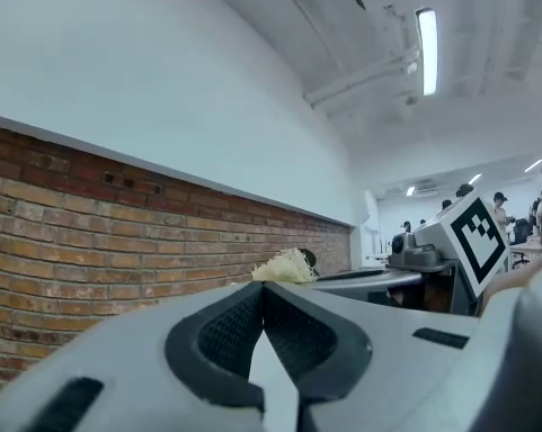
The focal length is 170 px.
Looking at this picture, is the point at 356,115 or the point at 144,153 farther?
the point at 356,115

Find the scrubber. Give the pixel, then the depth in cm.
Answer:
(283, 268), 14.3 cm

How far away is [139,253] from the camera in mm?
527

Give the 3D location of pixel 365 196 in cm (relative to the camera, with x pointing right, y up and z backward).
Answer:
(166.5, 32.1, -280.6)

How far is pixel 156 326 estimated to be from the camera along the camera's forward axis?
0.191 ft

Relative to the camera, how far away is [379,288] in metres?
0.11

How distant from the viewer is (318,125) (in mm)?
1859

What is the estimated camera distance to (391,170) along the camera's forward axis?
250.8 cm

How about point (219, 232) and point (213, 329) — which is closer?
point (213, 329)

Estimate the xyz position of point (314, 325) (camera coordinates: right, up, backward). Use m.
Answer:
(0.020, -0.049, -0.070)

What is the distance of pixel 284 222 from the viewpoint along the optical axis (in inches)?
51.05

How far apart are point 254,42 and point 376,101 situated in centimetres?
188.0

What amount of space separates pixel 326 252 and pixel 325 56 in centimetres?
224.3

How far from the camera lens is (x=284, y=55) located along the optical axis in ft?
4.61

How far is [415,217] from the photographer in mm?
4639

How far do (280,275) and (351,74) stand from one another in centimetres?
196.9

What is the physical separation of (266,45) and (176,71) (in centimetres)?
127.1

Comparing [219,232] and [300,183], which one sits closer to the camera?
[219,232]
